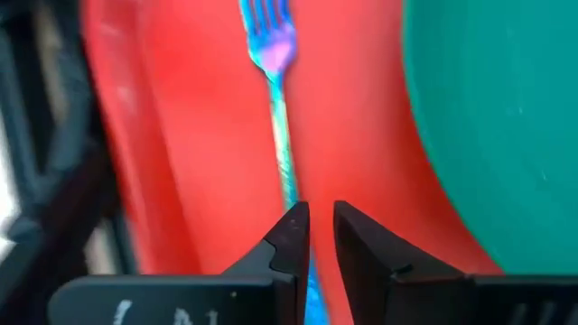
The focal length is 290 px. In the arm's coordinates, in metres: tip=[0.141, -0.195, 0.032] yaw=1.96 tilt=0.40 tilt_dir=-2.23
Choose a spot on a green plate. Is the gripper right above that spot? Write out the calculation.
Green plate: at (490, 49)
Where the gripper would land: (328, 202)
Error right in the image ~ 0.074 m
Error up in the image ~ 0.072 m
Image right, in the arm's axes = (cos(yaw), sin(yaw)) = (cos(1.96), sin(1.96)) = (-0.379, 0.925)
Image up, in the arm's axes = (-sin(yaw), cos(yaw)) = (-0.925, -0.379)
Move = error right * image right + error up * image up = 0.074 * (-0.379, 0.925) + 0.072 * (-0.925, -0.379) = (-0.095, 0.041) m
New position = tip + move = (0.141, -0.195) + (-0.095, 0.041) = (0.046, -0.154) m
Distance to move = sqrt((-0.095)**2 + 0.041**2) = 0.103 m
Lined up (within 0.02 m)? 0.103 >= 0.02, so no
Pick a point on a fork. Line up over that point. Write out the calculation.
Fork: at (269, 27)
Where the gripper would land: (328, 202)
Error right in the image ~ -0.031 m
Error up in the image ~ 0.091 m
Image right, in the arm's axes = (cos(yaw), sin(yaw)) = (cos(1.96), sin(1.96)) = (-0.379, 0.925)
Image up, in the arm's axes = (-sin(yaw), cos(yaw)) = (-0.925, -0.379)
Move = error right * image right + error up * image up = -0.031 * (-0.379, 0.925) + 0.091 * (-0.925, -0.379) = (-0.072, -0.063) m
New position = tip + move = (0.141, -0.195) + (-0.072, -0.063) = (0.069, -0.258) m
Distance to move = sqrt((-0.072)**2 + (-0.063)**2) = 0.096 m
Already lined up (within 0.02 m)? 0.096 >= 0.02, so no
